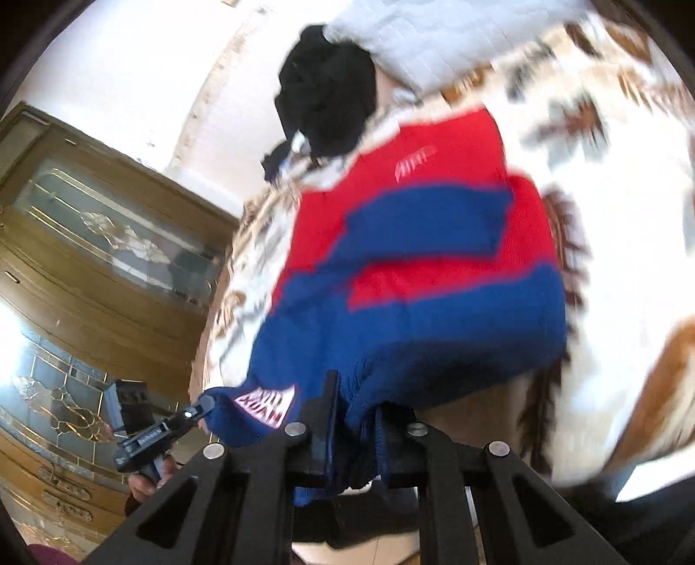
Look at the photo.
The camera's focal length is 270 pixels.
Please report the distance between the lens and the point at 239,315. Answer: about 57.0 centimetres
How far off is the point at 560,407 from whoever took this picture? Answer: about 11.9 centimetres
Which object, the point at 281,302 or the point at 270,456, has more distance to the camera? Answer: the point at 281,302
Out of the point at 497,446 and the point at 388,167, which is closer in? Answer: the point at 497,446
I'd like the distance from the camera to the point at 503,426. Answer: about 14.1 centimetres
Please give distance of the point at 503,426 from the point at 497,446. Answer: about 9.4 centimetres
How far is the point at 560,407 from the point at 388,167? Answer: about 37.9 centimetres
